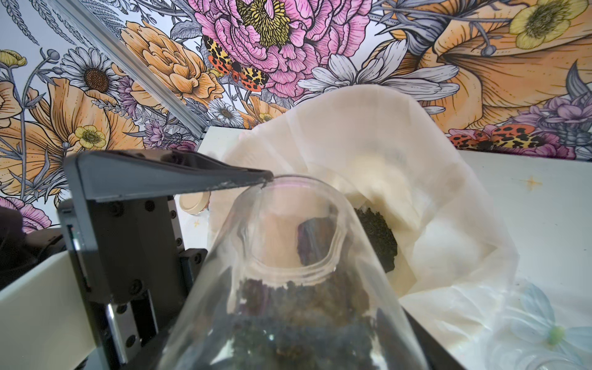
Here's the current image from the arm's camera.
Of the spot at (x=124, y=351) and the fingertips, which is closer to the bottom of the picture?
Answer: the spot at (x=124, y=351)
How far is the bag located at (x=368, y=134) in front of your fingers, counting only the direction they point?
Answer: 0.212m
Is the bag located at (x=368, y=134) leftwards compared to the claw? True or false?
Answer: false
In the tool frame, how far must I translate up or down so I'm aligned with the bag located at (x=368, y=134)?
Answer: up: 0.031m
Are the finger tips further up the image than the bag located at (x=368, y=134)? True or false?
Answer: false
